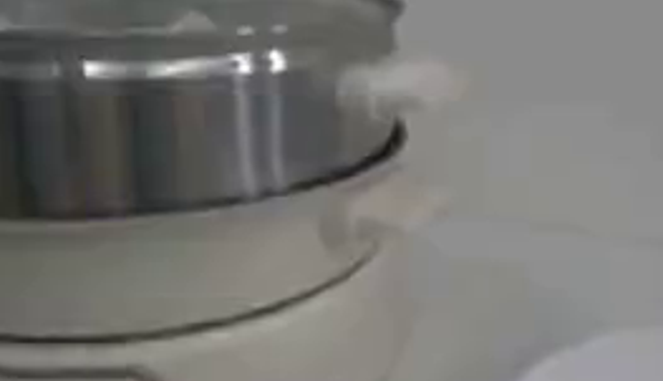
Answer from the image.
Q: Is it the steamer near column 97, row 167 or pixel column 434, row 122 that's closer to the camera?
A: The steamer near column 97, row 167.
